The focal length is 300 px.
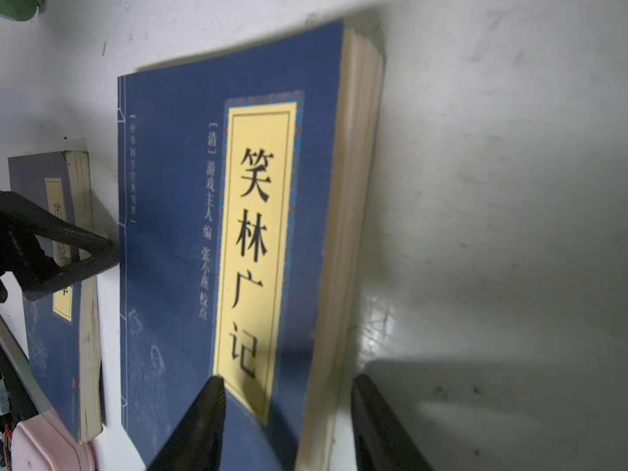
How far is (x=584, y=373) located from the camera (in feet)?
0.241

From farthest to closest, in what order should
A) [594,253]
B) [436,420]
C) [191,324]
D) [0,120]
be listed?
[0,120], [191,324], [436,420], [594,253]

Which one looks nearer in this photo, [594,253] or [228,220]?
[594,253]

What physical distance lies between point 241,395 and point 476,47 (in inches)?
4.60

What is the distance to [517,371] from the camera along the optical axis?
0.261 ft

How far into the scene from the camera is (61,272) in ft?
0.562

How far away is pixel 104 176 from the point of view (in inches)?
6.60

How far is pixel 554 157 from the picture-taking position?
6.9 centimetres

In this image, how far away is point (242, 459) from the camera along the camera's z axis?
0.105 meters

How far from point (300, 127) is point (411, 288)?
53 millimetres

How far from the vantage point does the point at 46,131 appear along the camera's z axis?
0.204 meters

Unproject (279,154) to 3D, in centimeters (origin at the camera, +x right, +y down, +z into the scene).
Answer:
(-1.0, -2.2, 8.5)

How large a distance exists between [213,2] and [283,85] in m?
0.060

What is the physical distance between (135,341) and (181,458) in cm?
11.2

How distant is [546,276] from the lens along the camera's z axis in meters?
0.074

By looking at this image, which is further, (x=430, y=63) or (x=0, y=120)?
(x=0, y=120)

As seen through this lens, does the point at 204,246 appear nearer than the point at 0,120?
Yes

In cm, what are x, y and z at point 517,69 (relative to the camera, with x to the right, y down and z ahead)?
(4.5, -3.5, 6.9)

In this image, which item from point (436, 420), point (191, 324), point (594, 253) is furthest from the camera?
point (191, 324)

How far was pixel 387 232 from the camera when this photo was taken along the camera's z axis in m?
0.090

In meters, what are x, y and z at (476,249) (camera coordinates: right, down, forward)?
(0.041, 0.003, 0.079)

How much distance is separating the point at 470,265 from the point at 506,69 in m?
0.044
